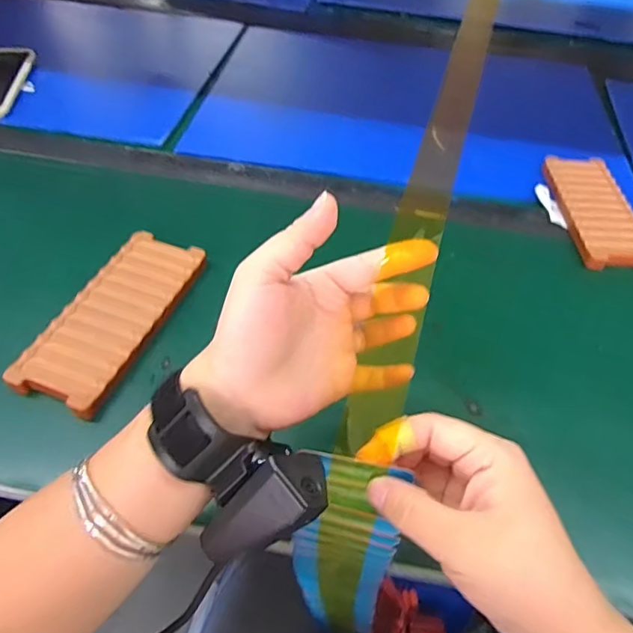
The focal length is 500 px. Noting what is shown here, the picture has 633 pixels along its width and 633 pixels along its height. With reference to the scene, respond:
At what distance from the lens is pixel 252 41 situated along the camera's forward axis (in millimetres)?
812

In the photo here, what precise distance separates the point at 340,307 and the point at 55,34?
1.440 metres

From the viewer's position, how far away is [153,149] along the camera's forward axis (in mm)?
604

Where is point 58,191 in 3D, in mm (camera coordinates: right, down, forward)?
(-277, -136, 548)

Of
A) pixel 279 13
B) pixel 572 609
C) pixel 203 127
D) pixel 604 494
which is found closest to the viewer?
pixel 572 609

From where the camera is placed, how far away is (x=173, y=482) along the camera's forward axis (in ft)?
0.849

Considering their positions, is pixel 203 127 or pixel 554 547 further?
pixel 203 127

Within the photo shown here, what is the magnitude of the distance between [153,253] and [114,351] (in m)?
0.111

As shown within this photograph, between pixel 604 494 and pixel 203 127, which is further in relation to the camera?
pixel 203 127

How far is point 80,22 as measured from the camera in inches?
52.73

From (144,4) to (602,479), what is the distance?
3.509ft

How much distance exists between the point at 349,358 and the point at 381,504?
87mm

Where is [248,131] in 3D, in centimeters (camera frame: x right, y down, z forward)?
(-9.2, -25.5, 67.9)

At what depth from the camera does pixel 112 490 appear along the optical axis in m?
0.260

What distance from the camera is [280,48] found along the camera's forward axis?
0.826 metres

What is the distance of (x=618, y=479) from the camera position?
377mm

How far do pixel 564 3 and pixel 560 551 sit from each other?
126.6cm

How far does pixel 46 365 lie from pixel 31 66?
531 mm

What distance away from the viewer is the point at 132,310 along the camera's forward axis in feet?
1.427

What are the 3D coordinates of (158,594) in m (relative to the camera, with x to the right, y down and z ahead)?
(-0.276, 0.489, 0.928)

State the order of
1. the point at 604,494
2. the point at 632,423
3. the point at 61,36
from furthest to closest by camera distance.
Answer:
the point at 61,36, the point at 632,423, the point at 604,494

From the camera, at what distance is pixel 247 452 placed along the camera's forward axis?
0.838ft

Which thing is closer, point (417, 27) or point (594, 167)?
point (594, 167)
